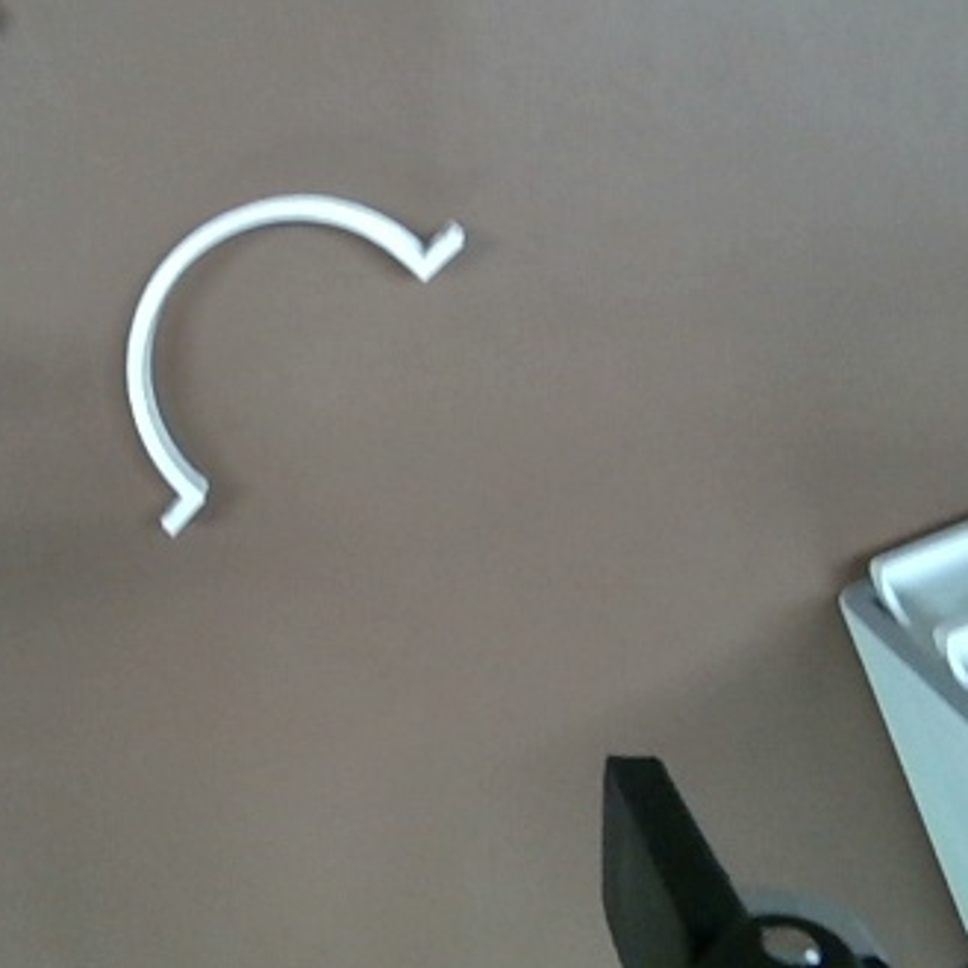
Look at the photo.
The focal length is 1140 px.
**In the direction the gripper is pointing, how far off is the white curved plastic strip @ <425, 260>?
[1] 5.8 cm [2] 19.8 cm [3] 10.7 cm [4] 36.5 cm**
[4] 36.5 cm

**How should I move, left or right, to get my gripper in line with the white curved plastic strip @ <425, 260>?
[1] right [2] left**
[1] right

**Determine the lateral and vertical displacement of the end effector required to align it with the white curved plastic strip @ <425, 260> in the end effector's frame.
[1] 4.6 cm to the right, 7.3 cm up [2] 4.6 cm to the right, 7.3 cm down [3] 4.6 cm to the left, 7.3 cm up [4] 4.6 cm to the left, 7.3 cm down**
[1] 4.6 cm to the right, 7.3 cm up

